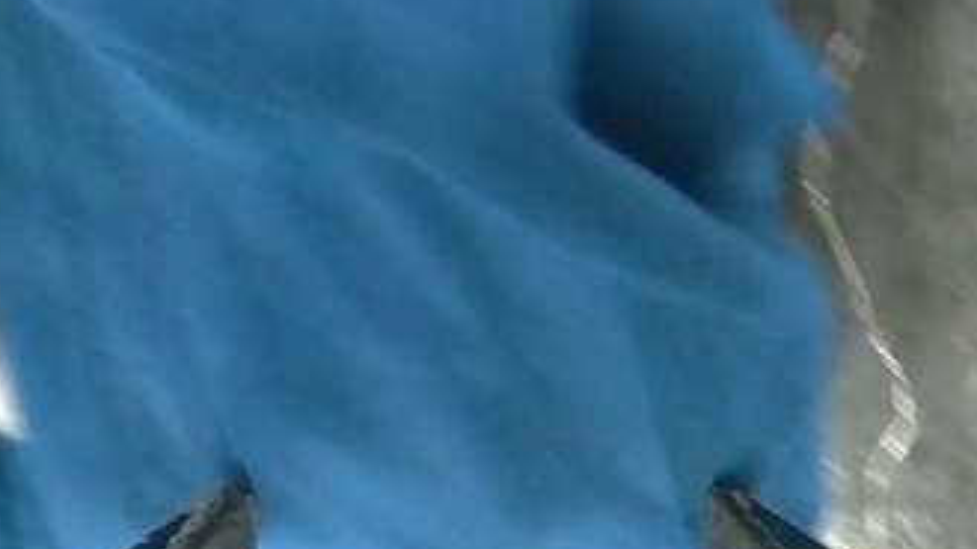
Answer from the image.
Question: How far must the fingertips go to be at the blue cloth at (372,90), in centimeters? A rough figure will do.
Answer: Estimated at 6 centimeters.

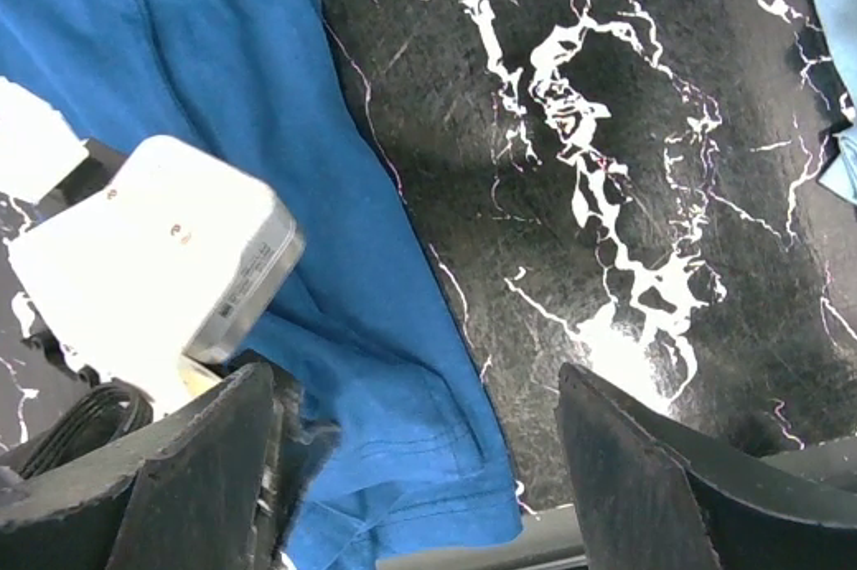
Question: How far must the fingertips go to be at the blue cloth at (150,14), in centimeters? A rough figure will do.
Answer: Estimated at 24 centimeters.

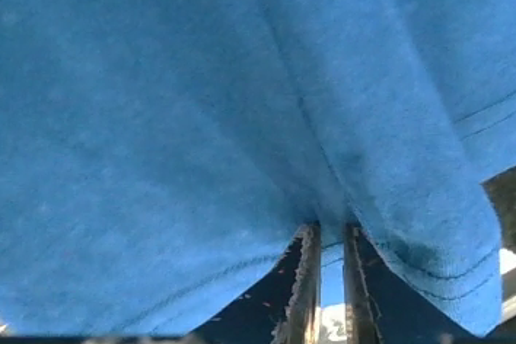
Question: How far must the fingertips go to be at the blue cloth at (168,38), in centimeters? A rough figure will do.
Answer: Estimated at 6 centimeters.

